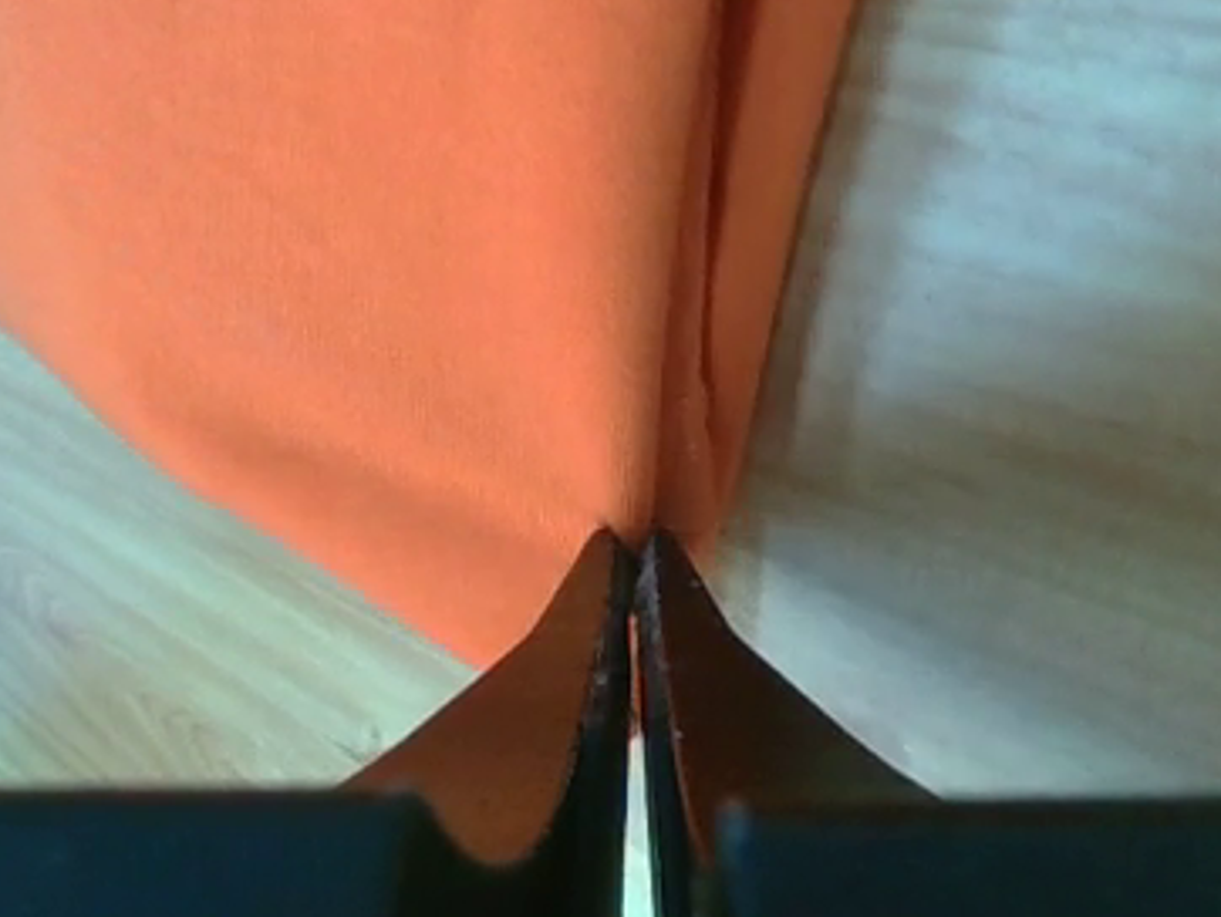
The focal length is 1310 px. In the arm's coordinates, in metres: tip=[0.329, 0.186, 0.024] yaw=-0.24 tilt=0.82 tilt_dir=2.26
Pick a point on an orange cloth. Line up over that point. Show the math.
Orange cloth: pixel (325, 32)
Spot straight below the gripper: (700, 535)
Error right in the picture ≈ -0.049 m
Error up in the picture ≈ 0.056 m
Picture right, in the arm's axes = (cos(yaw), sin(yaw)) = (cos(-0.24), sin(-0.24)) = (0.971, -0.238)
Picture up, in the arm's axes = (-sin(yaw), cos(yaw)) = (0.238, 0.971)
Move = error right * picture right + error up * picture up = -0.049 * (0.971, -0.238) + 0.056 * (0.238, 0.971) = (-0.034, 0.066) m
Target = tip + move = (0.329, 0.186) + (-0.034, 0.066) = (0.295, 0.252) m
Length of the move = sqrt((-0.034)^2 + 0.066^2) = 0.074 m
Lined up before the move (within 0.02 m)? 0.074 >= 0.02, so no
